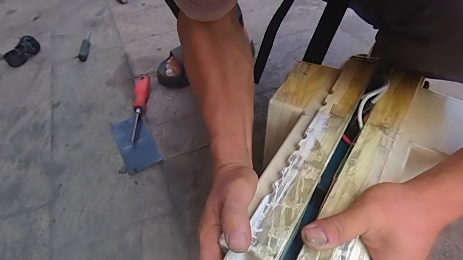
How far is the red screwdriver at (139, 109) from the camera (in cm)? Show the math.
Edge pixels: (142, 75), (134, 143)
True size across the line of sight ≈ 15.5 cm
Size in pixels = √((142 - 134)² + (143 - 75)²) = 68 px
Focal length ≈ 280 px
Distance from the camera = focal length × true size / size in pixels = 280 × 15.5 / 68 = 63.8 cm
